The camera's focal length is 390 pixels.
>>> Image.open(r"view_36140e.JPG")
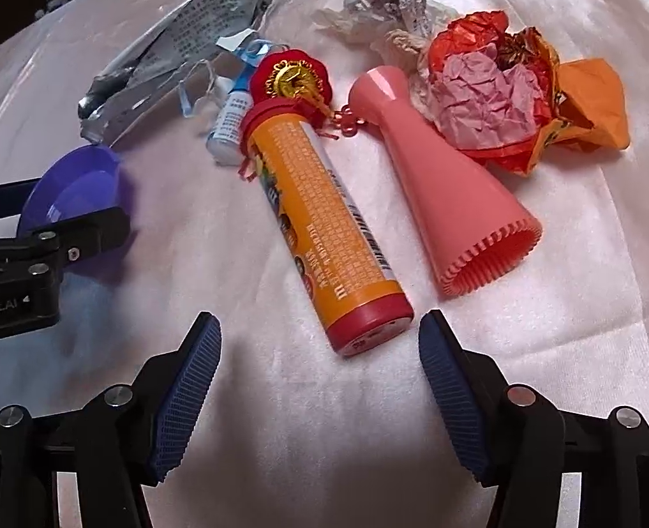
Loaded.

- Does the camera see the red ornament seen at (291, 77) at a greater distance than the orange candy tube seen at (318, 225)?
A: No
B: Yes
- B
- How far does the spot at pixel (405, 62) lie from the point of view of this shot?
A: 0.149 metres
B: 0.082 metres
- A
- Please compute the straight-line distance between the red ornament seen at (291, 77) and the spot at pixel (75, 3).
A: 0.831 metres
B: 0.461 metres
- B
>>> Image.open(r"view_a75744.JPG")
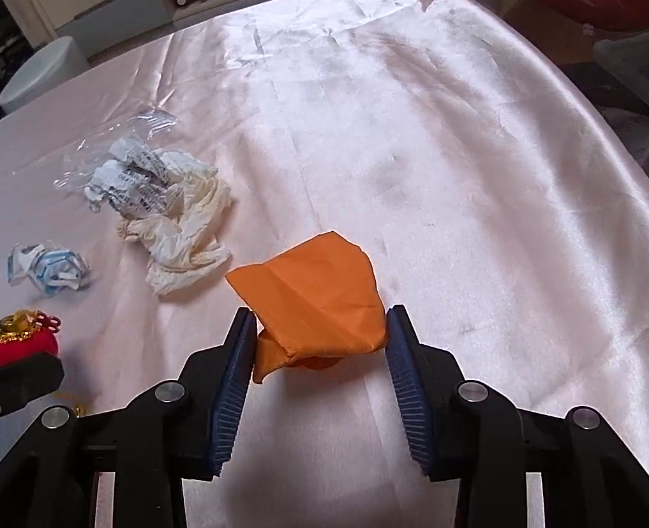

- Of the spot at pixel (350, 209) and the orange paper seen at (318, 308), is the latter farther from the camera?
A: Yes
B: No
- B
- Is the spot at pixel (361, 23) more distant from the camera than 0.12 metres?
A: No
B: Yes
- B
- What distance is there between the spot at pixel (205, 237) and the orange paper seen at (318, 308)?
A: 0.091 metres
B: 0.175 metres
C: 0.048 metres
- A
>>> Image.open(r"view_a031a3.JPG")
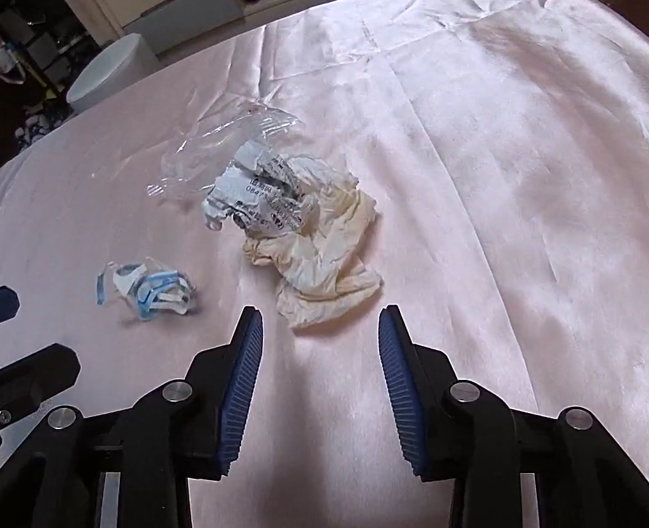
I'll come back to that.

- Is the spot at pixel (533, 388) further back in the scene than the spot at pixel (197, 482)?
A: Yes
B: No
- B
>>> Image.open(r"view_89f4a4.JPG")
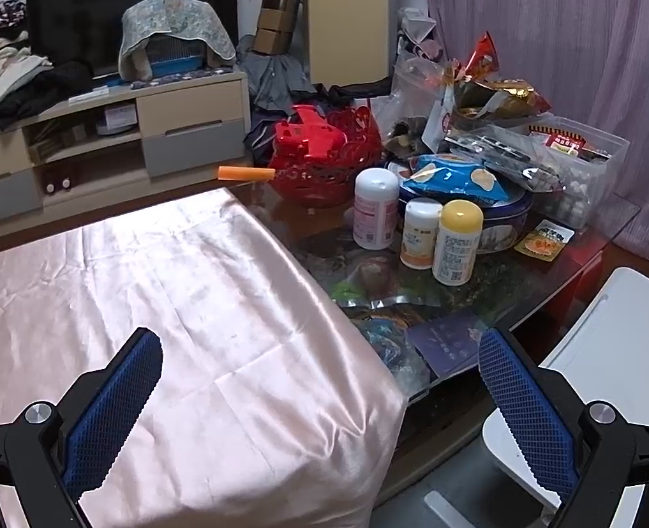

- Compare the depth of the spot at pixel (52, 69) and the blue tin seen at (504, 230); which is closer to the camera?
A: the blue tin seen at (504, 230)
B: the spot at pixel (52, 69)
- A
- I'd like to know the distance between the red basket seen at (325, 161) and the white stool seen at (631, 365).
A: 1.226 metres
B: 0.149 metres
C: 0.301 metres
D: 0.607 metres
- D
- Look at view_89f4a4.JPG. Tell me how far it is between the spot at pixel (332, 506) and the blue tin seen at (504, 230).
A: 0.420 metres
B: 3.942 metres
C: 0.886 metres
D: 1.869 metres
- A
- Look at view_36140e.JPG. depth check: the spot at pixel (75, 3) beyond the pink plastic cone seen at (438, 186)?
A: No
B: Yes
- B
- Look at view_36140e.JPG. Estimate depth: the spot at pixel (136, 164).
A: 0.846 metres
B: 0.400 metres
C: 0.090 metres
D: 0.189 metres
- D
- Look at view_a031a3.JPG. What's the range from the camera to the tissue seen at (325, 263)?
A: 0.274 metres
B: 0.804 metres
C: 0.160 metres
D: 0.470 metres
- C
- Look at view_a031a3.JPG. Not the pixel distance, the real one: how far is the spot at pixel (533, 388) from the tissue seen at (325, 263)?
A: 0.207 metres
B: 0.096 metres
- B
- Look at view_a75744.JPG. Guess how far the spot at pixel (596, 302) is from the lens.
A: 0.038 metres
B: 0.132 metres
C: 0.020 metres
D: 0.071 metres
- B
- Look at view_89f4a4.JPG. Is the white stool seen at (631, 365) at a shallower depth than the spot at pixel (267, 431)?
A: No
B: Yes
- A
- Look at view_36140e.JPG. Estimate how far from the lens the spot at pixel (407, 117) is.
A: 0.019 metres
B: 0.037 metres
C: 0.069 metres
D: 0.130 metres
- D
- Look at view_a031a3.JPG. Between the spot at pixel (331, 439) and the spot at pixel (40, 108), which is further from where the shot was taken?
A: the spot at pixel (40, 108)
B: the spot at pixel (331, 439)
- A
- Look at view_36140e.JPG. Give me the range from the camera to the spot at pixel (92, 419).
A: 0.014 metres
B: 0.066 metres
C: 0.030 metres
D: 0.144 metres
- B
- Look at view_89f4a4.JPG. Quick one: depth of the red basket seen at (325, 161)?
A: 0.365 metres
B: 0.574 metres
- B
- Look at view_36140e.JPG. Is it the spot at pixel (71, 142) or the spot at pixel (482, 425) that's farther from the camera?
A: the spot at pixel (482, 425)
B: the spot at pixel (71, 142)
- B
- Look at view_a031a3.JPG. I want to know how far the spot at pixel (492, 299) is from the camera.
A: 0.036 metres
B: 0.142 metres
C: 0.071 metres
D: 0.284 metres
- B
